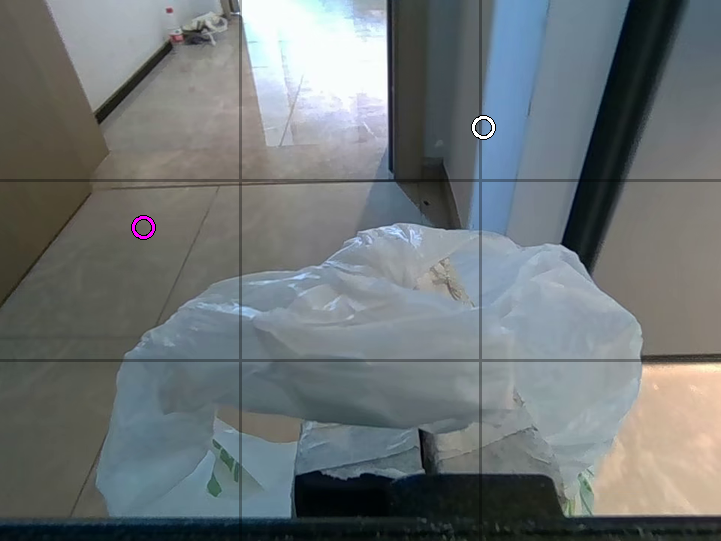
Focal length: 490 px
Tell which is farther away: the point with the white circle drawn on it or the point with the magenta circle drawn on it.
the point with the magenta circle drawn on it

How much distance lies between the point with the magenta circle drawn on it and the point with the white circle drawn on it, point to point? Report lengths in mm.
952 mm

